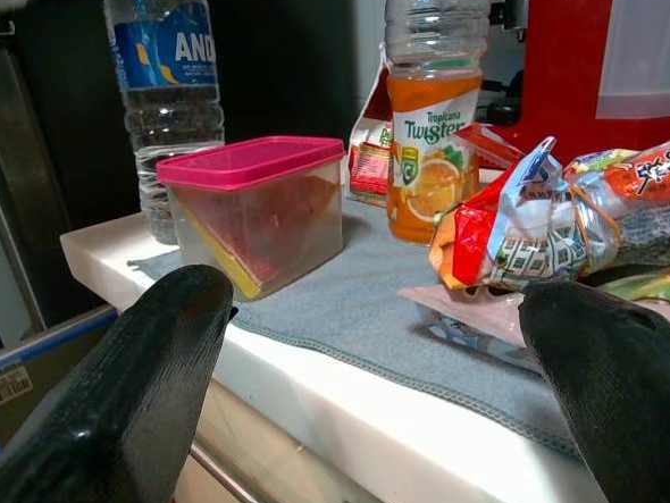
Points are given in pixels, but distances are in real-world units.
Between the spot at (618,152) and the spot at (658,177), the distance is 3 cm.
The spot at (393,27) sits 25 cm from the camera.
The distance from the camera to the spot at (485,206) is 15 cm.
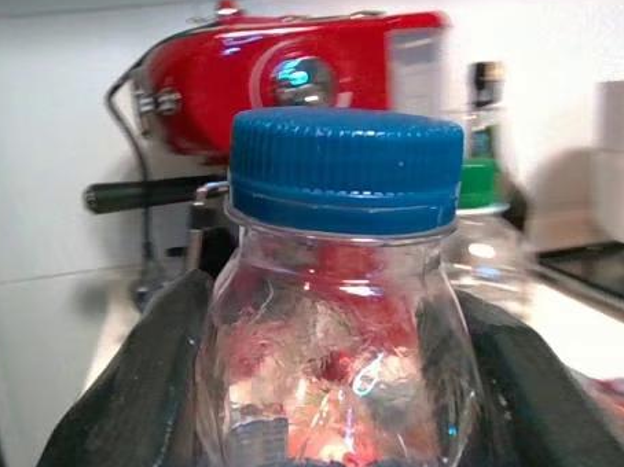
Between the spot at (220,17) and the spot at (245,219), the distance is 45 cm.
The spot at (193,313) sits 8 cm from the camera.
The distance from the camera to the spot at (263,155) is 7 cm.
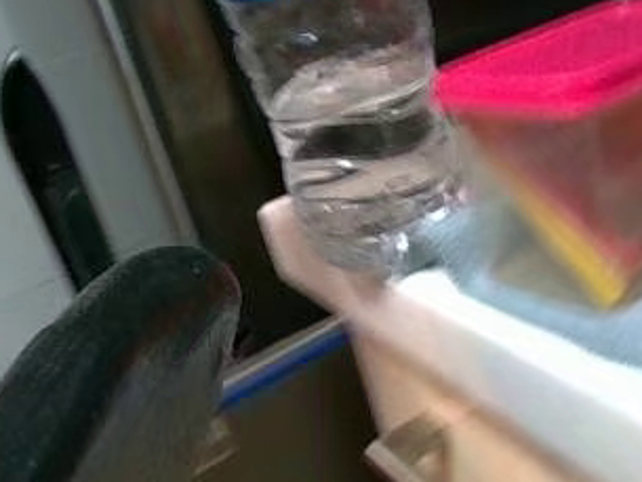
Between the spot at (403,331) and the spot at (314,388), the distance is 15 cm.
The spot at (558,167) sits 21 cm from the camera.
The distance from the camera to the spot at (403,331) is 30 cm.
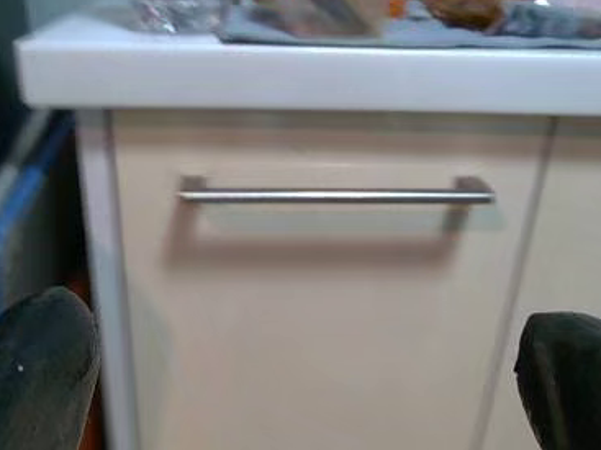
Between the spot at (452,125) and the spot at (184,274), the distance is 20 cm.
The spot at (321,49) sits 40 cm from the camera.
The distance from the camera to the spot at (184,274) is 46 cm.
